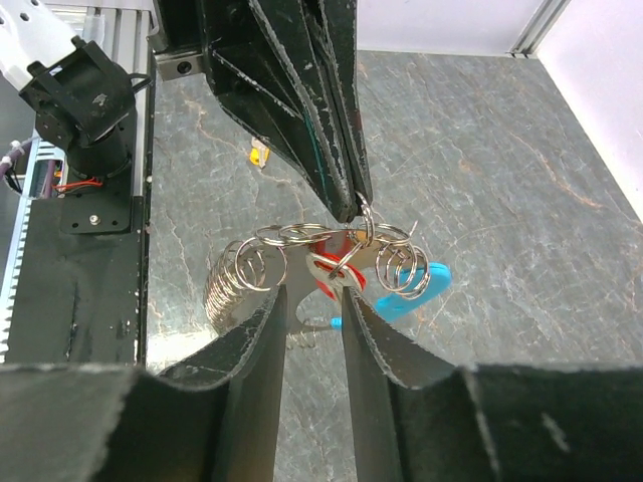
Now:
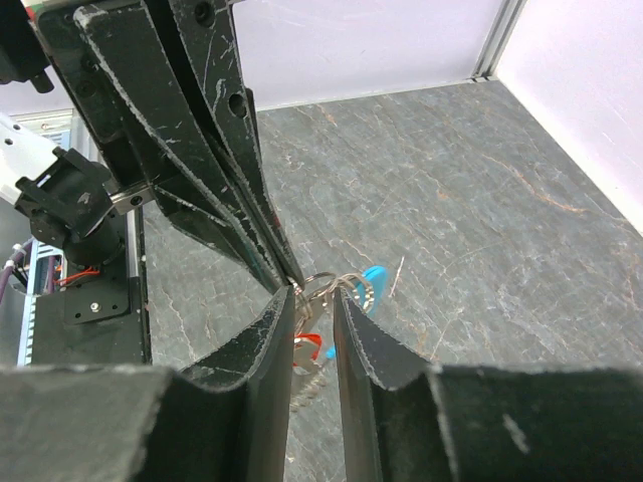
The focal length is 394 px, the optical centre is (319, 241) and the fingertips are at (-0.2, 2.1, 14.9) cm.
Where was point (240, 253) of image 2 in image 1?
[299, 156]
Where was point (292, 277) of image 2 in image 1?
[362, 193]
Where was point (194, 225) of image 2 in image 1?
[248, 112]
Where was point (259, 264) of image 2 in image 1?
[328, 170]
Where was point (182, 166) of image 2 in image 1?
[264, 22]
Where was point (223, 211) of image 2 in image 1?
[301, 94]
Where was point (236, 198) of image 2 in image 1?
[320, 81]
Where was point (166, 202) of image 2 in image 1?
[220, 76]
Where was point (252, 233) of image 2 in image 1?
[329, 130]
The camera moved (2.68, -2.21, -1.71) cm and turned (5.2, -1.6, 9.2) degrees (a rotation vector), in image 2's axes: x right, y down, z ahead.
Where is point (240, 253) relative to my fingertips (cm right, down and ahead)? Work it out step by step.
Same point in image 1: (299, 156)
Lens distortion: small
With the camera's turn undone = (299, 156) rotated by (-5.2, 1.6, -9.2) degrees = (300, 196)
Shift in x = 300 - 240 = 60 px
Pixels from centre = 300 - 319 = -19 px
Depth = (focal length · move right - pixels from centre · move ahead) / shift = (394 · 2.68 - (-19) · (-1.71)) / 60 = (1055.92 - 32.49) / 60 = 1023.43 / 60 = 17.1 cm
Right of the camera = (x - centre x) · depth / focal length = (240 - 319) · 17.1 / 394 = -3.4 cm
Down from the camera = (y - centre y) · depth / focal length = (253 - 241) · 17.1 / 394 = 0.5 cm
Offset = (right, down, depth) - fingertips = (-3.4, 0.5, 17.1) - (-0.2, 2.1, 14.9) = (-3.2, -1.6, 2.2) cm
Is that point where the fingertips would close? no
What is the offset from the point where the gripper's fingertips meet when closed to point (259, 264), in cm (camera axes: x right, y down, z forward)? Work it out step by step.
Same point in image 1: (328, 170)
Lens distortion: small
With the camera's turn undone = (328, 170) rotated by (-5.2, 1.6, -9.2) degrees = (330, 205)
Shift in x = 330 - 259 = 71 px
Pixels from centre = 330 - 319 = 11 px
Depth = (focal length · move right - pixels from centre · move ahead) / shift = (394 · 2.68 - 11 · (-1.71)) / 71 = (1055.92 - (-18.81)) / 71 = 1074.73 / 71 = 15.1 cm
Right of the camera = (x - centre x) · depth / focal length = (259 - 319) · 15.1 / 394 = -2.3 cm
Down from the camera = (y - centre y) · depth / focal length = (264 - 241) · 15.1 / 394 = 0.9 cm
Offset = (right, down, depth) - fingertips = (-2.3, 0.9, 15.1) - (-0.2, 2.1, 14.9) = (-2.1, -1.2, 0.2) cm
Is that point where the fingertips would close? maybe
